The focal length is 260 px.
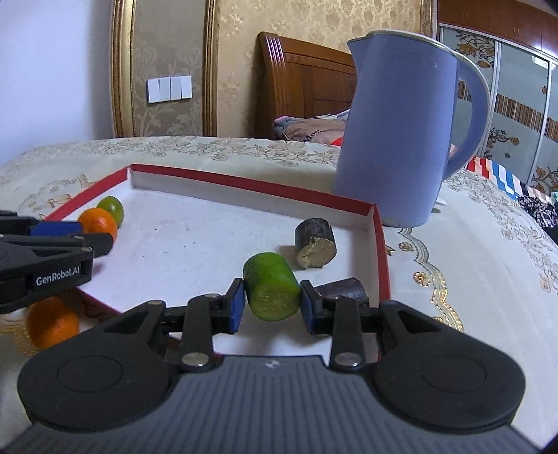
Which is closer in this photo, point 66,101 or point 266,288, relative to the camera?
point 266,288

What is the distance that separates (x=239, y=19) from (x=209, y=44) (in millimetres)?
225

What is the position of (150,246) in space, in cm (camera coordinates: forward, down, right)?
(22.9, 2.4, -11.7)

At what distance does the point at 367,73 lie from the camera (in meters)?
0.25

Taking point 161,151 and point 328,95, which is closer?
point 161,151

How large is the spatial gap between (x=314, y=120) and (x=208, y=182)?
3.078ft

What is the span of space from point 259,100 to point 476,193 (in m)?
0.98

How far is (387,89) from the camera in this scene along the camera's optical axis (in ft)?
0.79

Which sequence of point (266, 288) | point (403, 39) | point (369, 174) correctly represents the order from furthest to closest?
point (369, 174) > point (403, 39) > point (266, 288)

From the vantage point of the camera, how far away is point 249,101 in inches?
43.37

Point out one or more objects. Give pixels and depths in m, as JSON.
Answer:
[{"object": "red-rimmed tray", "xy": [251, 186], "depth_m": 0.285}, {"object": "tall blue kettle", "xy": [408, 132], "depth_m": 0.248}]

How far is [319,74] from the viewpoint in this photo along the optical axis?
1.17 metres

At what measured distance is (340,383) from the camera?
0.158 ft

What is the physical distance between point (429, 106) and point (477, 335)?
0.24 m

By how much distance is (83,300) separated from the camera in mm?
165

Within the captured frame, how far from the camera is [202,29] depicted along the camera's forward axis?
761 millimetres

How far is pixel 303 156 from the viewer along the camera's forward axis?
472 millimetres

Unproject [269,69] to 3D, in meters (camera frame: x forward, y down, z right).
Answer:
(0.990, -0.660, -0.015)
